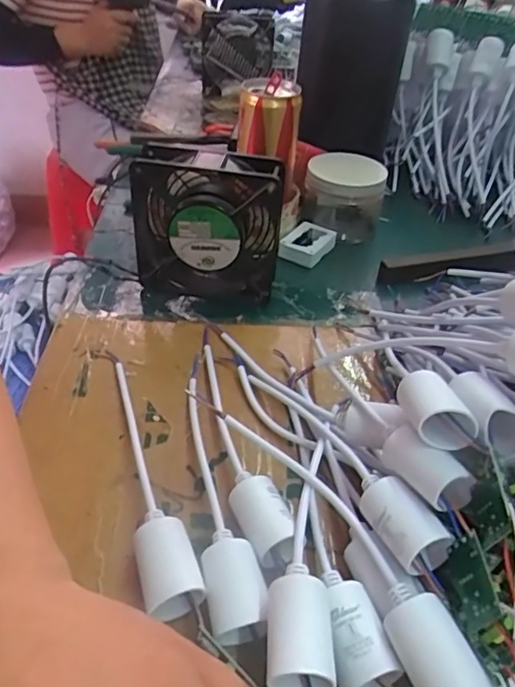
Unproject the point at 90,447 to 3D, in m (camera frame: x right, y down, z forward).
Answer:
(-0.109, 0.068, 0.353)

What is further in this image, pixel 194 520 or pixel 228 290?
pixel 228 290

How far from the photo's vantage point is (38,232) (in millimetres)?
2090

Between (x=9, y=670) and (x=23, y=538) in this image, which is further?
(x=23, y=538)

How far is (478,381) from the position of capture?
29.1 centimetres

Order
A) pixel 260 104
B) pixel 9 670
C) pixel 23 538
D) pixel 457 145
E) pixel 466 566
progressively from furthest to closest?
pixel 457 145 > pixel 260 104 > pixel 466 566 > pixel 23 538 > pixel 9 670

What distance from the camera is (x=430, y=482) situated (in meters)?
0.266

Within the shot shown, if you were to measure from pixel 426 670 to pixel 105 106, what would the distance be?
4.272 feet

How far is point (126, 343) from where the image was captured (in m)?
0.440

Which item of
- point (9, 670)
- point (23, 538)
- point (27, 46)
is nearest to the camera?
point (9, 670)

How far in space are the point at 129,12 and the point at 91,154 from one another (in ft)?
1.005

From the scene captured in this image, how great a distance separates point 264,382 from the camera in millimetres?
394

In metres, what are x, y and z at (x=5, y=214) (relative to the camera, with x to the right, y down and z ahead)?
(-0.812, -0.417, 1.740)

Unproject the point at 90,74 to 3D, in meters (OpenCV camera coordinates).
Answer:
(-0.373, -0.601, 1.208)

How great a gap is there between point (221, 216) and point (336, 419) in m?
0.194

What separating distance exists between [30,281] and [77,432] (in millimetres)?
583

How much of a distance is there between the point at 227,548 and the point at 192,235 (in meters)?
0.263

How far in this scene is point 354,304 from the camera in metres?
0.490

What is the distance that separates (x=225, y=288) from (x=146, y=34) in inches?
39.39

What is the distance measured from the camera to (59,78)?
1.222 m

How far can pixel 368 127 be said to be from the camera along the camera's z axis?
0.811 m

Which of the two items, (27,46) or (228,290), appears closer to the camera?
(228,290)

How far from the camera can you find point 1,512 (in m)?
0.222
